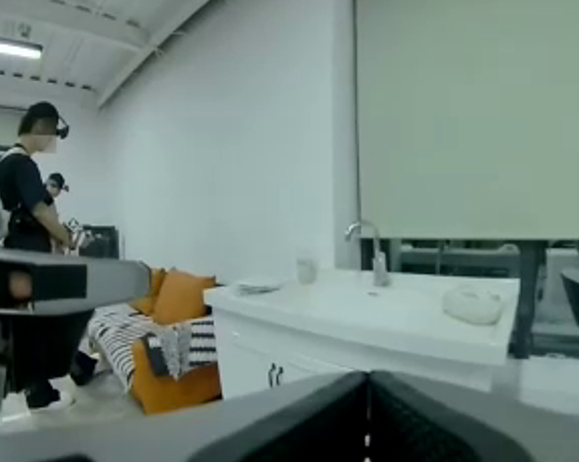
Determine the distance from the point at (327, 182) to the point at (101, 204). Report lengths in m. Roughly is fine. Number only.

3.5

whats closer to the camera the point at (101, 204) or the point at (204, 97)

point at (204, 97)

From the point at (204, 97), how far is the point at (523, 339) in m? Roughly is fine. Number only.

2.3

